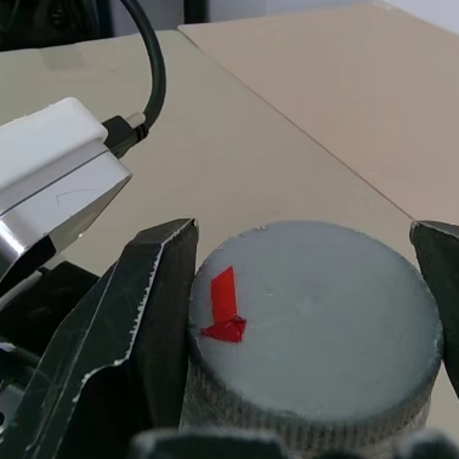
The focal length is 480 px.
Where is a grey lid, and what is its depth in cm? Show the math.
Position in the image: (341, 346)
Edges: (189, 315), (441, 329)
Span in pixels = √((441 - 189)² + (329 - 315)²) = 252 px
Physical span ≈ 4.4 cm
Distance = focal length · physical span / span in pixels = 480 · 4.4 / 252 = 8.4 cm
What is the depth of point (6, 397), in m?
0.121
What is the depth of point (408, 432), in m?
0.075
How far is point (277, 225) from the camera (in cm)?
10.1
